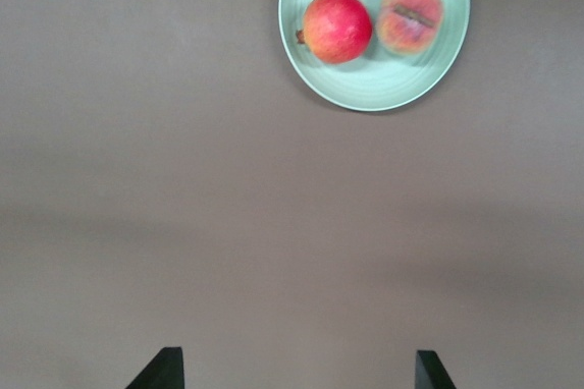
How wide must the gripper open to fit around the red apple-like fruit at <338, 28>? -> Close to 3.2 in.
Estimate how far from the lens the green plate at <381, 80> is. -> That's 20.0 in.
